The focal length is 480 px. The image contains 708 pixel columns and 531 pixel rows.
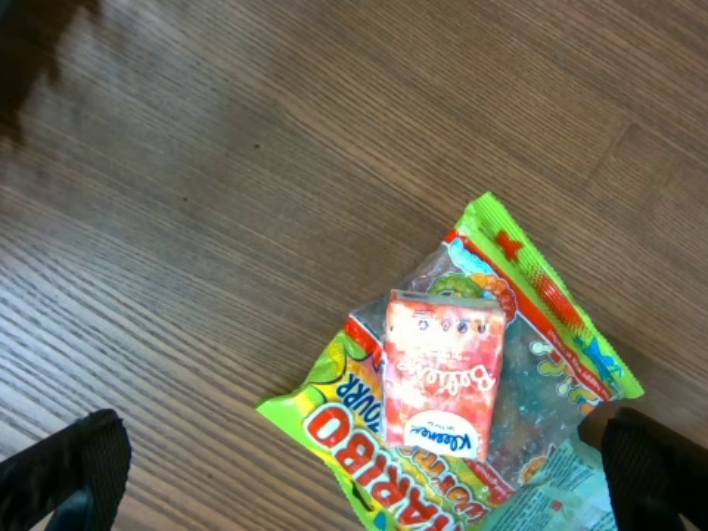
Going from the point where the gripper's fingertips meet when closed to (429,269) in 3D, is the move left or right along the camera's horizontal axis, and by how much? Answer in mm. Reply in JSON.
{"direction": "right", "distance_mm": 35}

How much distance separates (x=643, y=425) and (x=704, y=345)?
0.807 feet

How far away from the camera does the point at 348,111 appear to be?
246 mm

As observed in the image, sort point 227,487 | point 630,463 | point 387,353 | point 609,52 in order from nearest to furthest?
point 630,463 → point 387,353 → point 609,52 → point 227,487

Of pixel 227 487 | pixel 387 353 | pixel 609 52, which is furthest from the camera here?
pixel 227 487

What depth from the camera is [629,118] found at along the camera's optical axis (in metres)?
0.252

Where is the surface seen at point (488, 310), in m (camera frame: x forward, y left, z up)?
(0.204, -0.058, -0.019)

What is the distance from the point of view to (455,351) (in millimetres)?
207

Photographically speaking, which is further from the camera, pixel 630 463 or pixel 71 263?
pixel 71 263

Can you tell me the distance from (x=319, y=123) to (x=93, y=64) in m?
0.114

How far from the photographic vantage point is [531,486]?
0.252 m

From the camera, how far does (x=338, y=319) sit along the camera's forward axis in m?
0.261

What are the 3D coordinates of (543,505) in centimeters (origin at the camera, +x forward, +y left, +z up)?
(25.4, -10.3, -13.0)

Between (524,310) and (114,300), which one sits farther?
(114,300)

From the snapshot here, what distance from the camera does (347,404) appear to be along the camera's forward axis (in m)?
0.242

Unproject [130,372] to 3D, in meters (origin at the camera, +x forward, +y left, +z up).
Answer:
(0.262, 0.121, -0.058)

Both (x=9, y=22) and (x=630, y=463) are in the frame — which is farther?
(x=9, y=22)

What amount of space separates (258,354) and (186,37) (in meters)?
0.166

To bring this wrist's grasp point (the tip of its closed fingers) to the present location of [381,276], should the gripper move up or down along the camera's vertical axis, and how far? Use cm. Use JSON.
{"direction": "up", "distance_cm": 2.8}

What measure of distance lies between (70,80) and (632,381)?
1.067 ft

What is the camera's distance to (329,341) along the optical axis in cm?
26.3

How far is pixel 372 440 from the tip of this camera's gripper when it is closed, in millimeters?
159

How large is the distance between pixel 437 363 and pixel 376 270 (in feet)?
0.223

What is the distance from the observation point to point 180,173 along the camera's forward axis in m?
0.247

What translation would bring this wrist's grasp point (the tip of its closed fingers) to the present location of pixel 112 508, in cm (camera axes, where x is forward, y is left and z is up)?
(-0.3, 4.8, -1.3)

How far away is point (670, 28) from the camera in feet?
0.806

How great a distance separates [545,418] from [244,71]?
232 millimetres
